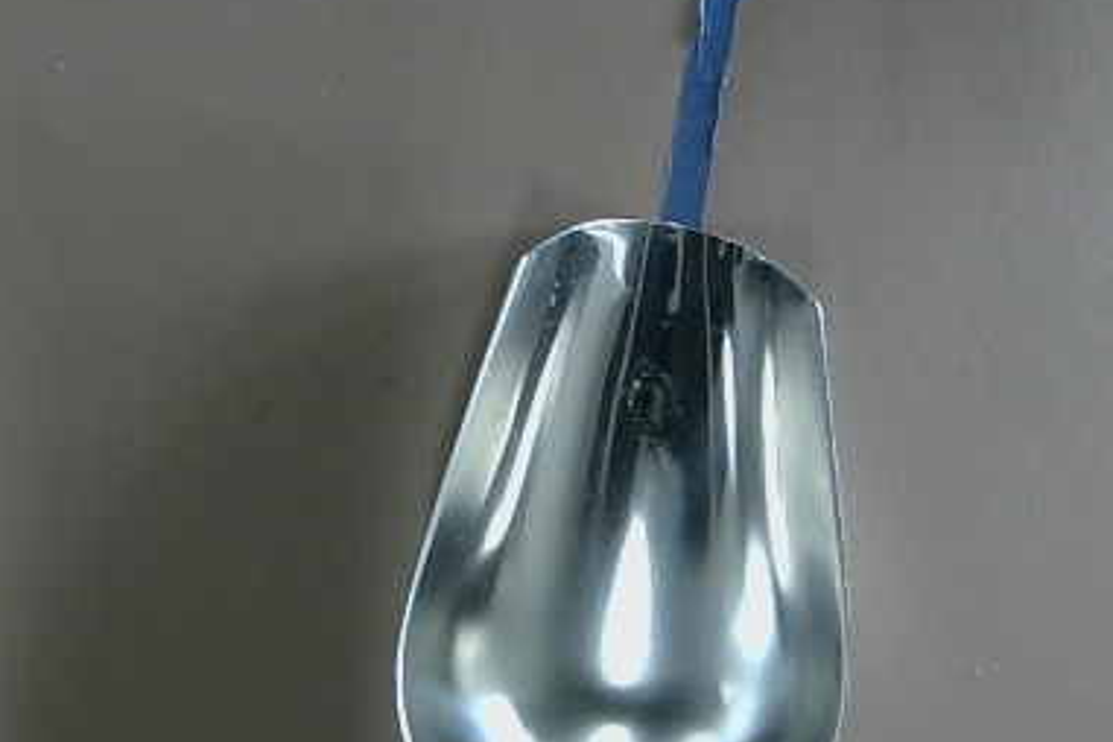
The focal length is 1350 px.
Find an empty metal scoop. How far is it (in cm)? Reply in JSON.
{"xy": [632, 606], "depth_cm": 30.2}
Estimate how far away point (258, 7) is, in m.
0.32
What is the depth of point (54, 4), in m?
0.32
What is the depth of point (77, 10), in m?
0.32
